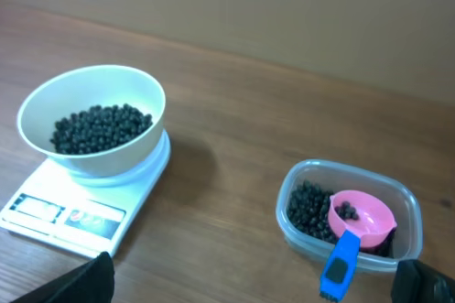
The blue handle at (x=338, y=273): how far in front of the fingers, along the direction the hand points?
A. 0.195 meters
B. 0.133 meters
B
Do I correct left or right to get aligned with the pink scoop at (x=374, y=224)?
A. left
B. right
B
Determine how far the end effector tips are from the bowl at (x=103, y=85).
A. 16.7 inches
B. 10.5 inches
A
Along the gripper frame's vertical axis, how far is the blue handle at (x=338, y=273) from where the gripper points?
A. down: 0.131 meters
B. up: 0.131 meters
A
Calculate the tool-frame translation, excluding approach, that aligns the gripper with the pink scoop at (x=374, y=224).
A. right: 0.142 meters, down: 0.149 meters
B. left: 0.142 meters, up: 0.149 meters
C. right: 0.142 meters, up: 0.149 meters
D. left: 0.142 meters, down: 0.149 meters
A
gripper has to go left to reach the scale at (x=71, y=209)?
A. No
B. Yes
B
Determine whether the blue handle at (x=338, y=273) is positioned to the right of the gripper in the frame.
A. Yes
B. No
A
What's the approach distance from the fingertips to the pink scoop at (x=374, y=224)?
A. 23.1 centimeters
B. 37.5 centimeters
A
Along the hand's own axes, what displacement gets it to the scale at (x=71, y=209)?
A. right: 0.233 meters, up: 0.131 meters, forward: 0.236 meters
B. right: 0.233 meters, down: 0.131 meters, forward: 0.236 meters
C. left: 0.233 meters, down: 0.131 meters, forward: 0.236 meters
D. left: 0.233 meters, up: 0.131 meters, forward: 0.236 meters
C
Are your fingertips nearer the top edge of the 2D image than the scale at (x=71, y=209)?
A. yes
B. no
B
